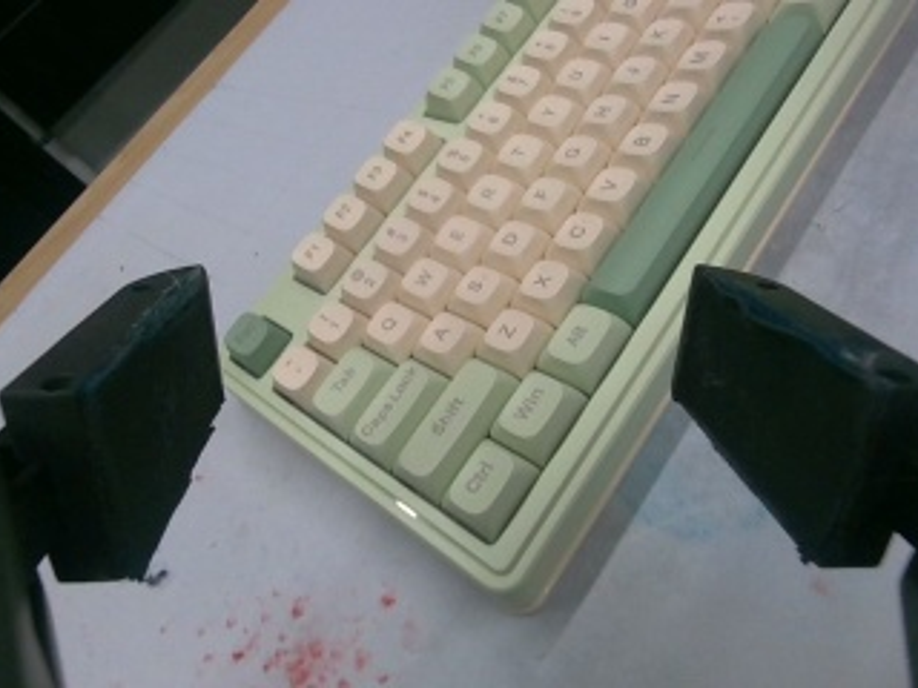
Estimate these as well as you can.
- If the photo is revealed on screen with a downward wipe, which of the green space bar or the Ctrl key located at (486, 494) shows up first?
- the green space bar
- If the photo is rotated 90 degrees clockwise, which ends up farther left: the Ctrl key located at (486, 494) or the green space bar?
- the Ctrl key
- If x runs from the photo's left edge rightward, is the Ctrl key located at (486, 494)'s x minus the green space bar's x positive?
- no
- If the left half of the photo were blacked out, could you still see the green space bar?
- yes
